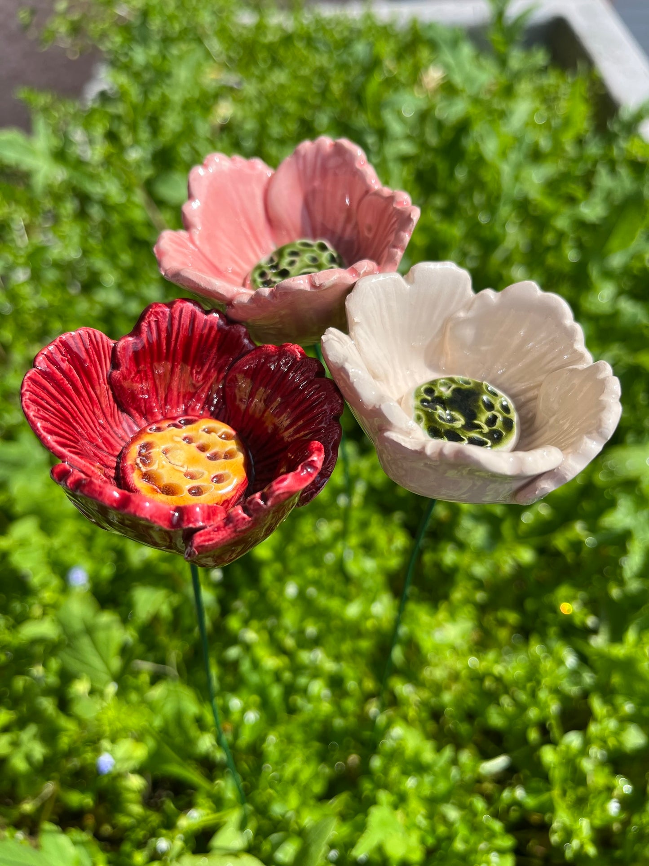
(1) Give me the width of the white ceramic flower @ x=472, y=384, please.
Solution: 0.075 m
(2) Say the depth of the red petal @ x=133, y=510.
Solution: 0.214 m
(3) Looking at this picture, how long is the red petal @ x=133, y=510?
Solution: 0.036 m
